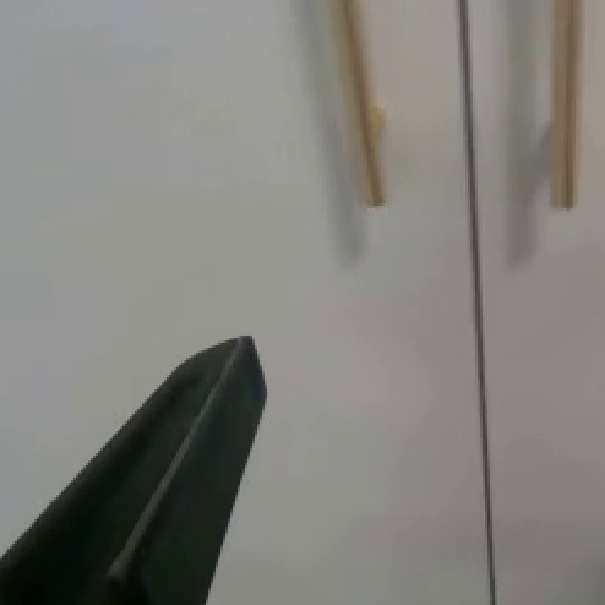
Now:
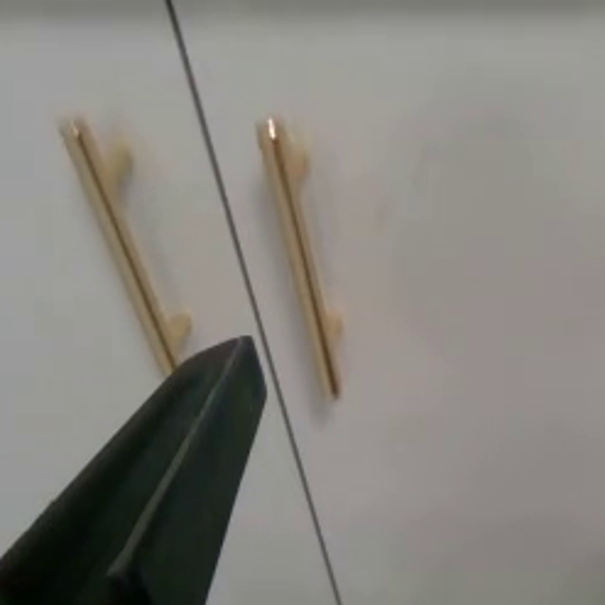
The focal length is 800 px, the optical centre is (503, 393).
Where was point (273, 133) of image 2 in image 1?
out of view
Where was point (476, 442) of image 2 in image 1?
out of view
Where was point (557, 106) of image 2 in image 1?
out of view
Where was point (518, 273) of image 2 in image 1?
out of view
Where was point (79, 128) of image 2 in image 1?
out of view
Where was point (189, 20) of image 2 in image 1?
out of view
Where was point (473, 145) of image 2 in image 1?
out of view
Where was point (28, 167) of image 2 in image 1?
out of view
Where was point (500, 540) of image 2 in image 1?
out of view
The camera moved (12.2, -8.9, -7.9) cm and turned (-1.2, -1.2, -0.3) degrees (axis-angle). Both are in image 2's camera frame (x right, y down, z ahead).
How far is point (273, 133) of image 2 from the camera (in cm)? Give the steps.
Match in image 1: out of view, so can't triangulate
Estimated depth ≈ 30.4 cm
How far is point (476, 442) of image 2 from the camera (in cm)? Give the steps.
Match in image 1: out of view, so can't triangulate
Estimated depth ≈ 45.7 cm
